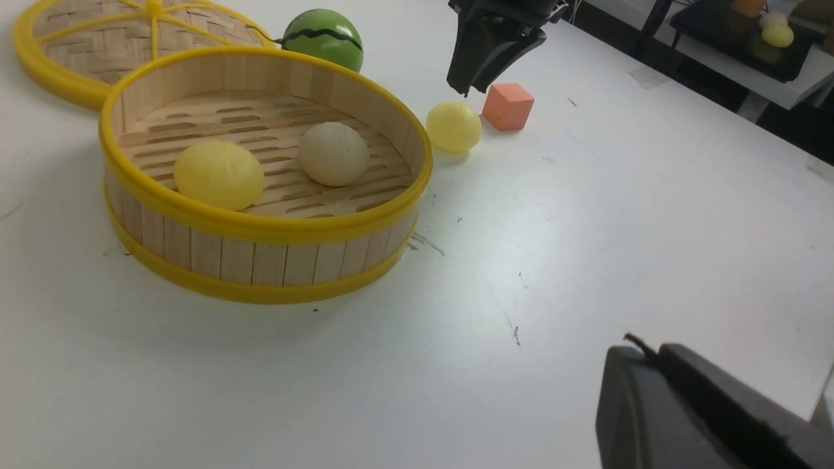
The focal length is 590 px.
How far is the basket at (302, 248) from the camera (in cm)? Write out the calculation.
Actual size: about 20.0 cm
Edges: (105, 174), (429, 174)
Apparent size = 429 - 105 = 324 px
Depth = focal length * actual size / apparent size = 590 * 20.0 / 324 = 36.4 cm
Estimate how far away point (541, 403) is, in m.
0.362
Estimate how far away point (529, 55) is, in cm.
79.1
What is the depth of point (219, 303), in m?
0.359
